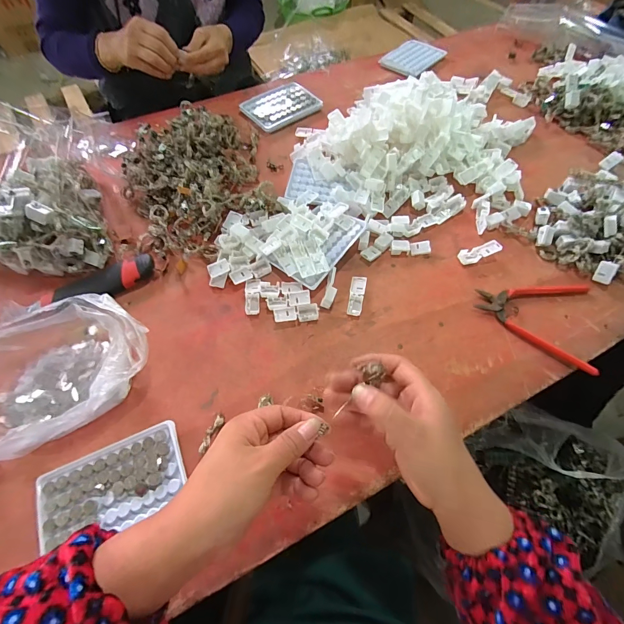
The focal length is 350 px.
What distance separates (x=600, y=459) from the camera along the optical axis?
635mm

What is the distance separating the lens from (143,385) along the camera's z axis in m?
0.394

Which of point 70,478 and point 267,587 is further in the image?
point 267,587

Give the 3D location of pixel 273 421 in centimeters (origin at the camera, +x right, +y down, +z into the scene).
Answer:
(-3.2, 9.0, 28.5)

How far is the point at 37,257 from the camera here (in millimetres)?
437

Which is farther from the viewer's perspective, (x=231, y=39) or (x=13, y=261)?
(x=231, y=39)

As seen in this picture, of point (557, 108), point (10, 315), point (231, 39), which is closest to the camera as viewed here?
point (10, 315)

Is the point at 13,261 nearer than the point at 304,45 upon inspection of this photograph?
Yes

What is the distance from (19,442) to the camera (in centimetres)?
32.8

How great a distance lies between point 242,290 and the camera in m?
0.454

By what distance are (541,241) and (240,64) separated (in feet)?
2.726

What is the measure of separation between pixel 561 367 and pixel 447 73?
649 mm

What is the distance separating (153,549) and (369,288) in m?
0.349

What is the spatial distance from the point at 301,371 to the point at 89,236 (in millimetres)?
332

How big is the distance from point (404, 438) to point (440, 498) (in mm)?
52

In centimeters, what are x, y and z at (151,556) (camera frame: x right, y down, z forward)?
(-9.4, 14.3, 20.3)

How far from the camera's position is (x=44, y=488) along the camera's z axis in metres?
0.324

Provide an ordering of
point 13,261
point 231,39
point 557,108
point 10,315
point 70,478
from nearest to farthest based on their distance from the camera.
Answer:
point 70,478
point 10,315
point 13,261
point 557,108
point 231,39

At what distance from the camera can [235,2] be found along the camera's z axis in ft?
2.530

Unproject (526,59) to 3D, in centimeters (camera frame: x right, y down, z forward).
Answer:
(45.5, -53.5, 73.6)

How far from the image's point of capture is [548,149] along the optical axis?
1.973ft

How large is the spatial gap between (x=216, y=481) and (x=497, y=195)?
54.0 cm

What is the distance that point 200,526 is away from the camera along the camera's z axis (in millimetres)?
214
